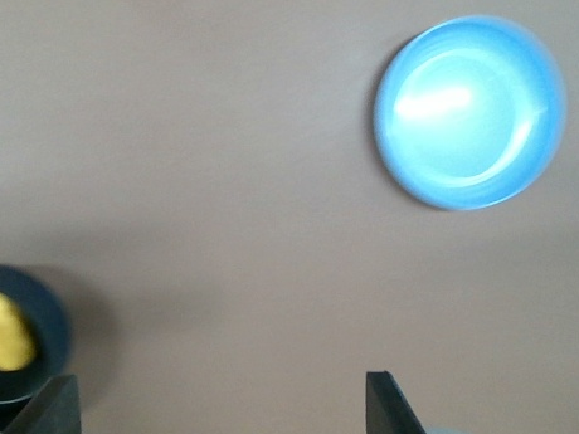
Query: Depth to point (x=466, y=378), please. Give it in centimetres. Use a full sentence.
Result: The range from the camera to point (x=466, y=378) is 57.1 cm.
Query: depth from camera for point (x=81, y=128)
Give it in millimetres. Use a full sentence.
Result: The depth of point (x=81, y=128) is 474 mm.
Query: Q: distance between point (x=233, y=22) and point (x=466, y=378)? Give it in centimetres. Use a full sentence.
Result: Measured point to point, point (x=233, y=22) and point (x=466, y=378) are 46.7 cm apart.
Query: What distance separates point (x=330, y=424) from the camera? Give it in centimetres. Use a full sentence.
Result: The distance from the camera to point (x=330, y=424) is 55.2 cm.
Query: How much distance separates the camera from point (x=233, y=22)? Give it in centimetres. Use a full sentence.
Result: Along the camera's viewing axis, point (x=233, y=22) is 48.5 cm out.
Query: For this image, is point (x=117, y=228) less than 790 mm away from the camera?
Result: Yes
